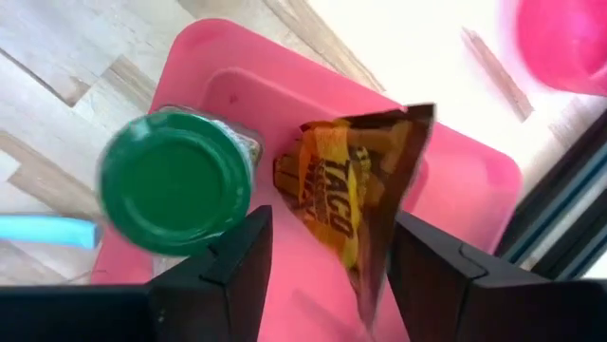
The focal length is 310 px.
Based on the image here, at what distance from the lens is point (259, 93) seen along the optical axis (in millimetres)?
196

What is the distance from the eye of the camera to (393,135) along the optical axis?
0.308 feet

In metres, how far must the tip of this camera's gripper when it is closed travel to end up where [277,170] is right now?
0.098

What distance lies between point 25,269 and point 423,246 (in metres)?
0.234

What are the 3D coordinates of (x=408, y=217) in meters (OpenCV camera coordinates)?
(0.033, 0.015, 0.096)

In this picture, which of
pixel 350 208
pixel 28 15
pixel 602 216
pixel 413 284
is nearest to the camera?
pixel 413 284

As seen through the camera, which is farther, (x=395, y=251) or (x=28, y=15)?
(x=28, y=15)

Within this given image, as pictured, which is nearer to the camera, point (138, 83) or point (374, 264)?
point (374, 264)

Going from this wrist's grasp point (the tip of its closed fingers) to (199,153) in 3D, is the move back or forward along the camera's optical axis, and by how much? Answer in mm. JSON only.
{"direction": "back", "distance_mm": 20}

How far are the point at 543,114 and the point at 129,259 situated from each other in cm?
31.7

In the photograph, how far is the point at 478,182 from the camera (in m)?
0.236

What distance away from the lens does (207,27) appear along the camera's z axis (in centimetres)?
18.5

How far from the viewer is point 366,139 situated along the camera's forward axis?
0.107 m

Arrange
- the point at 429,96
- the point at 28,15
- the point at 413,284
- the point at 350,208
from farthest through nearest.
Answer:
the point at 429,96 → the point at 28,15 → the point at 350,208 → the point at 413,284

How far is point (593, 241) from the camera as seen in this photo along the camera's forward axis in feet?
0.789

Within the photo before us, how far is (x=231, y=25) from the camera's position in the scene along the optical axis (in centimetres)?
18.7

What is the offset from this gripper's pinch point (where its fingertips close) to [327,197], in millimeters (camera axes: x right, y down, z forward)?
(1, -6, 25)

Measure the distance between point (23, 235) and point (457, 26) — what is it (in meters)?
0.304

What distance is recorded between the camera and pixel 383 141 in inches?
3.83

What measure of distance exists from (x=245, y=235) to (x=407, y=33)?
18.6cm

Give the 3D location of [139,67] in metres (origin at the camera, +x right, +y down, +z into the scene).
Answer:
(-0.096, -0.059, 0.182)

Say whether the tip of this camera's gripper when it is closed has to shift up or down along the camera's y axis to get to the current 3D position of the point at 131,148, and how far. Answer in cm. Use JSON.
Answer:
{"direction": "up", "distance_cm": 2.4}

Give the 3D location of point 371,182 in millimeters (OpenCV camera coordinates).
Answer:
(23, 5, 101)

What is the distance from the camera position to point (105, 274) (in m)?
0.198

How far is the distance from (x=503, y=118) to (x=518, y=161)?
3.8cm

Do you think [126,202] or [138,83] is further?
[138,83]

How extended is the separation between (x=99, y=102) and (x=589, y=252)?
36.7cm
